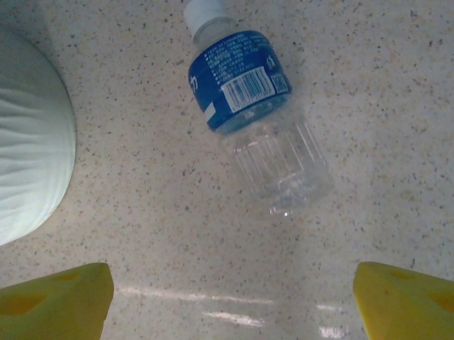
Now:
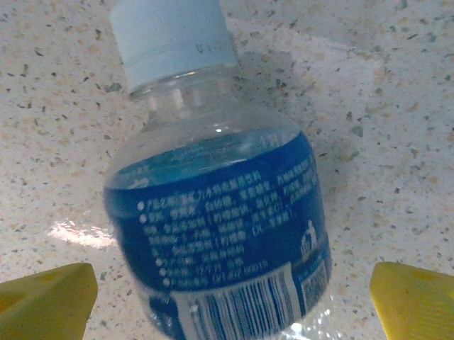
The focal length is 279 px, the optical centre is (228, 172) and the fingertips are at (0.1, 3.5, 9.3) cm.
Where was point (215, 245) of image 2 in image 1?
[233, 59]
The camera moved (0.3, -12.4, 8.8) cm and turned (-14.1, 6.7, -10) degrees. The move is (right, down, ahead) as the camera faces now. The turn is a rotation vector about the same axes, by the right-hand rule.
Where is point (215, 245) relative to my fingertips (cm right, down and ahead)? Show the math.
Match in image 1: (233, 59)
Lens distortion: small
With the camera's turn undone = (233, 59) rotated by (14.1, -6.7, 10) degrees = (228, -31)
Parallax in y = -31 − 245 = -276 px
Pixels from centre = -31 − 172 = -203 px
Depth = (focal length × move down − pixels from centre × move ahead) ÷ parallax = (279 × (-12.4) − (-203) × 8.8) ÷ (-276) = (-3459.6 − (-1786.4)) ÷ (-276) = -1673.2 ÷ (-276) = 6.1 cm
Right of the camera = (x − centre x) × depth ÷ focal length = (215 − 228) × 6.1 ÷ 279 = -0.3 cm
Down from the camera = (y − centre y) × depth ÷ focal length = (245 − 172) × 6.1 ÷ 279 = 1.6 cm
Offset = (right, down, depth) − fingertips = (-0.3, 1.6, 6.1) − (0.1, 3.5, 9.3) = (-0.4, -1.9, -3.2) cm
Between the fingers? no
